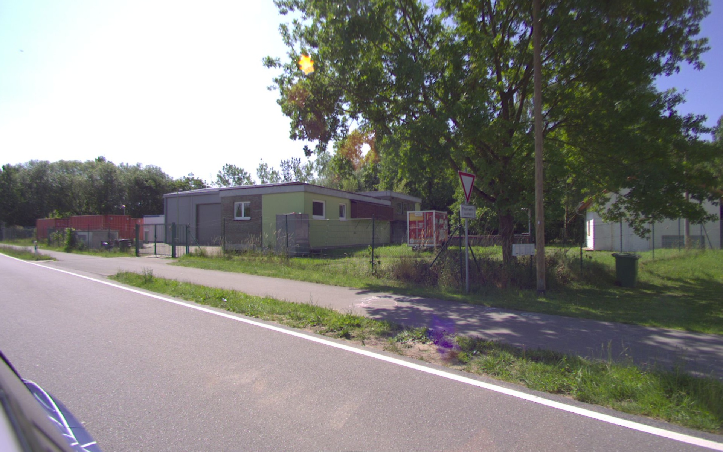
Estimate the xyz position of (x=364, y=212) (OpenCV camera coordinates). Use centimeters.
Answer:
(62, -85, 2660)

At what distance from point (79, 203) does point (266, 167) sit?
37.4 meters

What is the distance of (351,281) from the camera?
10.9m

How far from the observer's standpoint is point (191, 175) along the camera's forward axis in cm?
7939

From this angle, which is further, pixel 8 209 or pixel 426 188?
pixel 8 209

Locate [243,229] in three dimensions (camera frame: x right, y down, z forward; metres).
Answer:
(-6.88, 0.28, 23.07)

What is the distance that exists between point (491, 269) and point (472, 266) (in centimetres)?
88

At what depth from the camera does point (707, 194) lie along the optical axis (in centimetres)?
957

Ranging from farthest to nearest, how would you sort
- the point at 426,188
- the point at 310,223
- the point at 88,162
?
1. the point at 88,162
2. the point at 426,188
3. the point at 310,223

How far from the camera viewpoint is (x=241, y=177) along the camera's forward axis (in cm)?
7948

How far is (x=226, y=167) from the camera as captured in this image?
7941 centimetres

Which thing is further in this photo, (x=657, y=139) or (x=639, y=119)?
(x=657, y=139)

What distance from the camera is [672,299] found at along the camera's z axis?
926cm

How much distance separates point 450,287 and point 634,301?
4.20 m

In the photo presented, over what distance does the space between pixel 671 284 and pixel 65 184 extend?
89367 mm

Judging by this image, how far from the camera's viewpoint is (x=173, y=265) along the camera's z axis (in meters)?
16.7

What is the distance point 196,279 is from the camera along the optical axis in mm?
11684

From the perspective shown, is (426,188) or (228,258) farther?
(426,188)

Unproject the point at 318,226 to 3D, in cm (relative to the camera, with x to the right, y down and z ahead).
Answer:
(-225, 10, 2226)

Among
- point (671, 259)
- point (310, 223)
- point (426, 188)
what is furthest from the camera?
point (426, 188)

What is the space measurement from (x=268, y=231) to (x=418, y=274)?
13779 mm

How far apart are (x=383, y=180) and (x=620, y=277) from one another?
1745 inches

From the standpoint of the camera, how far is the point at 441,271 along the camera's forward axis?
10.1 metres
